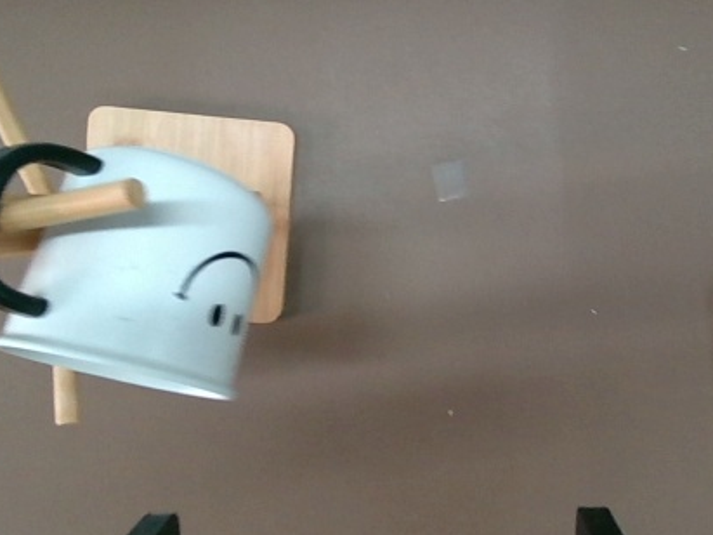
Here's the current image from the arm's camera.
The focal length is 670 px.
The camera sees the white smiley cup at (143, 275) at a depth of 25.9 cm.
The camera sees pixel (0, 469) at a depth of 58.5 cm.
The camera sees pixel (108, 471) at a depth of 57.9 cm.
The camera sees pixel (542, 327) at a depth of 54.5 cm.
The camera sees pixel (188, 381) at a depth of 27.1 cm.
The camera sees pixel (353, 167) at a depth of 54.4 cm.
From the lens, pixel (151, 391) is about 57.1 cm away.
From the lens, pixel (434, 289) is about 54.8 cm away.
